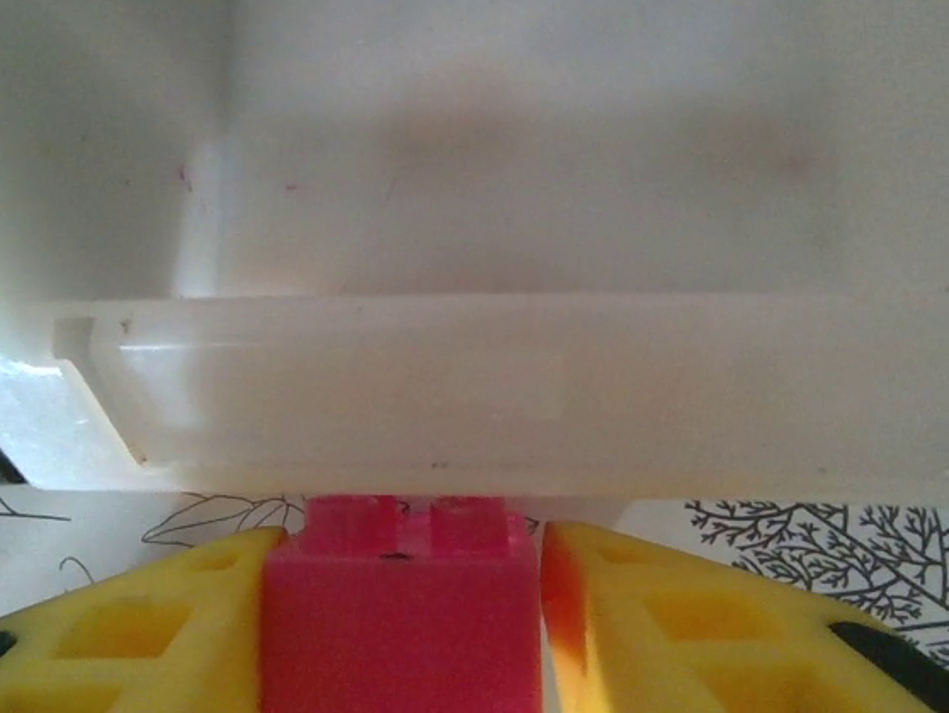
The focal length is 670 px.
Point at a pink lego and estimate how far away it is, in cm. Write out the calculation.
Position in the image: (395, 611)
Edge pixels: (262, 604), (538, 604)
Apparent size = 538 − 262 = 276 px
Actual size ≈ 3.1 cm
Distance = focal length × actual size ÷ apparent size = 670 × 3.1 ÷ 276 = 7.5 cm
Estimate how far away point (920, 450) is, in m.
0.07
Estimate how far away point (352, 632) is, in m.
0.07
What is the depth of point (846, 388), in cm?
6.4
